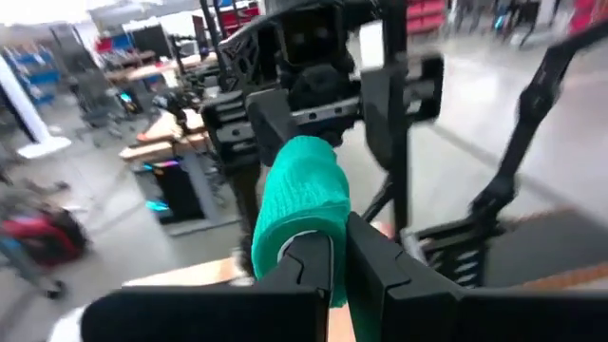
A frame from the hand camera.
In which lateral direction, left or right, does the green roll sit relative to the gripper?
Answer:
left
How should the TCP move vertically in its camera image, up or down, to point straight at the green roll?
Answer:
up
